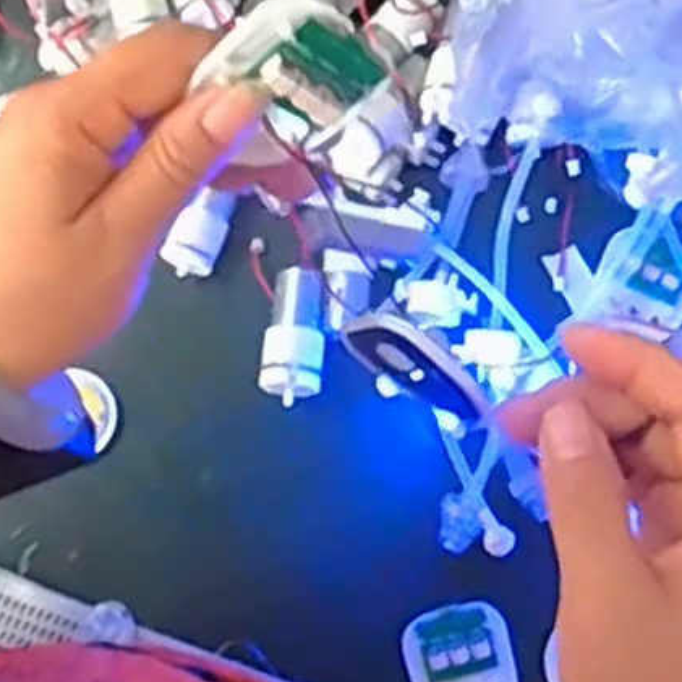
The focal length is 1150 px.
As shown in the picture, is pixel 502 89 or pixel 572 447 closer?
pixel 572 447

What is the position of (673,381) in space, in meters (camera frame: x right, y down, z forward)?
(0.089, 0.011, 0.305)

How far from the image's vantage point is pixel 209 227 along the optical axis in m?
0.59

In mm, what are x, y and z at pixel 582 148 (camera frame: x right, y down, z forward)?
(125, -100, 590)

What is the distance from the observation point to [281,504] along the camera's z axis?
600 millimetres

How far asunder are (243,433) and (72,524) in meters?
0.10

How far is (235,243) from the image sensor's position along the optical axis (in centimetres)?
60.1

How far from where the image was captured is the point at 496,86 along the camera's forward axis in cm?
57.7

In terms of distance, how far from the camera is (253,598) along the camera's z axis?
1.930 feet

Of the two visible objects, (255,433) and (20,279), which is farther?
(255,433)

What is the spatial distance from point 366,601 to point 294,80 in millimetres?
339

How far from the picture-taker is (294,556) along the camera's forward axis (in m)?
0.59

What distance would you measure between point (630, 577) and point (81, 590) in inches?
13.97

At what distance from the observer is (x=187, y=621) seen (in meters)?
0.59

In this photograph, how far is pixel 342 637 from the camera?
0.58 metres

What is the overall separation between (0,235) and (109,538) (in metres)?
0.32

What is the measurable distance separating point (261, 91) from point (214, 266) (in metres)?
0.29

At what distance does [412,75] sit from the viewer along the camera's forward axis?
1.888ft

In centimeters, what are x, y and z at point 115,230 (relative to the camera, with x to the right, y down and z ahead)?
(-6.1, -3.0, 31.0)

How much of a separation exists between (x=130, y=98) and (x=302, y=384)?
0.27 m
